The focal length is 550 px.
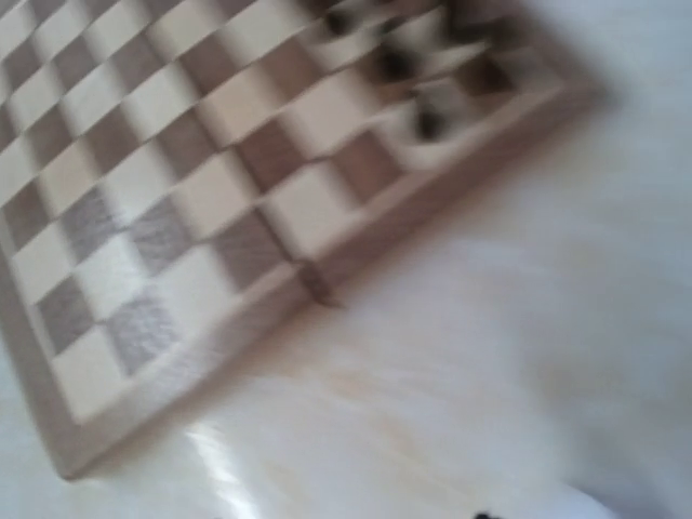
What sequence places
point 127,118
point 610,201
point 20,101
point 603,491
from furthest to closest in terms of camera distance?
point 20,101 > point 127,118 > point 610,201 > point 603,491

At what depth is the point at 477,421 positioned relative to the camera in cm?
21.4

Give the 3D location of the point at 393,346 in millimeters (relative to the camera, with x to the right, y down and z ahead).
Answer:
(22, 36, 227)

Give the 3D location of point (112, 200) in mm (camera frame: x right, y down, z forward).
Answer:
(-104, -27, 242)

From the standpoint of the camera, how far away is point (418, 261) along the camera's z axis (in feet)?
0.76

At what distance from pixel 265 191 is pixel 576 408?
15.4cm

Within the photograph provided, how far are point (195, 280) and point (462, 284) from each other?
0.363 feet

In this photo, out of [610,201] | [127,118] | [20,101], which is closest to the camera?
[610,201]

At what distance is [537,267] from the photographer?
0.724 ft

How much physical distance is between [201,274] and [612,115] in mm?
191

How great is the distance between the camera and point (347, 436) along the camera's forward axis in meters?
0.22

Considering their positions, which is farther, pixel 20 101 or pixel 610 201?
pixel 20 101

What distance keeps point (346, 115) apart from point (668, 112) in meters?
0.14

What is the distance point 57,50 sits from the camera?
0.890ft

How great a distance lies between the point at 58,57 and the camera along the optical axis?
0.885 ft

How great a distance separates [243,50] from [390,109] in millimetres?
77

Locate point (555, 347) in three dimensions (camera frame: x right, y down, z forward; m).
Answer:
(0.087, 0.035, 0.213)

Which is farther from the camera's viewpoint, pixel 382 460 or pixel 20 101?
pixel 20 101

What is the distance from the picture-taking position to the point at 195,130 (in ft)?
0.78

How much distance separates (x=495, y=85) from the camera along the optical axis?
8.36 inches

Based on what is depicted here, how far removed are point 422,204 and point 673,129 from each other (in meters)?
0.12

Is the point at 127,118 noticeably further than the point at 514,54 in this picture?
Yes

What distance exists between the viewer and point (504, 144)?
8.16 inches
